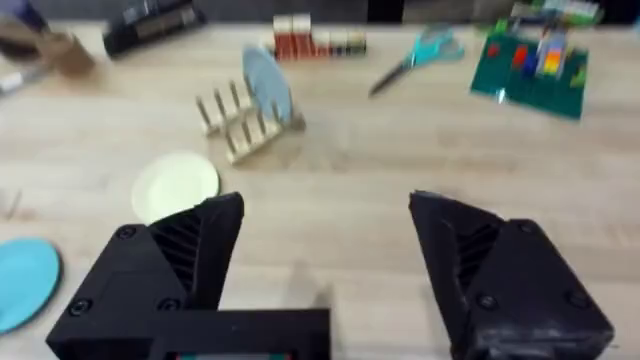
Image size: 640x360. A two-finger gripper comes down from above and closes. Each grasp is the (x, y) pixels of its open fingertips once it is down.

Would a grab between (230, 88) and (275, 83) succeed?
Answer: No

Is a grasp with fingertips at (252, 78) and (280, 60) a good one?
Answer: Yes

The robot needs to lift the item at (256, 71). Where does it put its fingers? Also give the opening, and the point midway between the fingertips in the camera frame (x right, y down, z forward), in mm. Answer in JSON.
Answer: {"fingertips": [[195, 118], [214, 110]], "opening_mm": 28, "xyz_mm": [-169, -85, 516]}

